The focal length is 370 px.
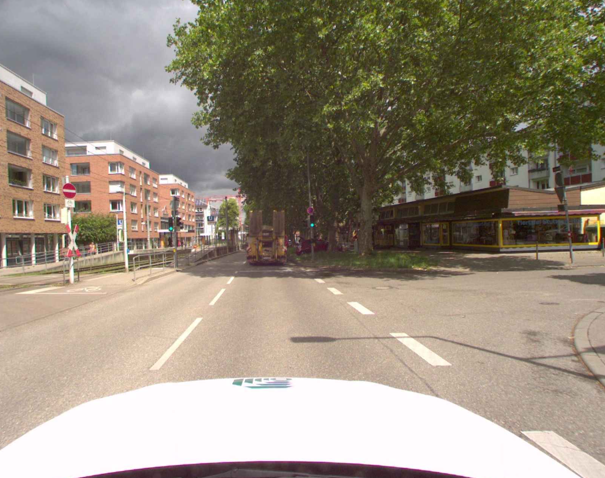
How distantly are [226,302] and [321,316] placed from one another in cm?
283

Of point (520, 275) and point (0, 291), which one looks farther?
point (520, 275)

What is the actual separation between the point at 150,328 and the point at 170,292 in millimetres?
4831

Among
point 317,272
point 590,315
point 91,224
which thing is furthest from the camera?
point 91,224

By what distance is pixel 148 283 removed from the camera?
13.3 m

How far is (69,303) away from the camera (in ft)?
28.4

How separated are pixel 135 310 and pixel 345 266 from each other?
1322cm

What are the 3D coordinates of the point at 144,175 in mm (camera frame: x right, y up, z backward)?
(-28925, 11373, -63148)

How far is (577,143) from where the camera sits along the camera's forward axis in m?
14.8

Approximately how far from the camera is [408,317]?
286 inches

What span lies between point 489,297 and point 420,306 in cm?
223

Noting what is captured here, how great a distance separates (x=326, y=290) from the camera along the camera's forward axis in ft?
37.7

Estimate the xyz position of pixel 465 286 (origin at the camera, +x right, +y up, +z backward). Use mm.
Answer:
(4665, -1371, -11418)

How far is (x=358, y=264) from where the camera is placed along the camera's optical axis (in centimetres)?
1952

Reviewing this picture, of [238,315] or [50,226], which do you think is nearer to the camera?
[238,315]

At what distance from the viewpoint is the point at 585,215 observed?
74.8 ft

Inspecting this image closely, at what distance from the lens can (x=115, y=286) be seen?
1215 centimetres

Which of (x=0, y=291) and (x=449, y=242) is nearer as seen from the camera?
(x=0, y=291)

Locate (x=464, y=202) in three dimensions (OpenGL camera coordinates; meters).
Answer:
(11.04, 2.54, -27.27)

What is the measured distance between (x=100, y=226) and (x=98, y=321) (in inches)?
1569

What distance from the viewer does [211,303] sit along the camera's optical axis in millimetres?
8938

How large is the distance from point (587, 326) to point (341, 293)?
17.7ft

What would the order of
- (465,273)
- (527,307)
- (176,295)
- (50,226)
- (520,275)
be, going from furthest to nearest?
(50,226)
(465,273)
(520,275)
(176,295)
(527,307)
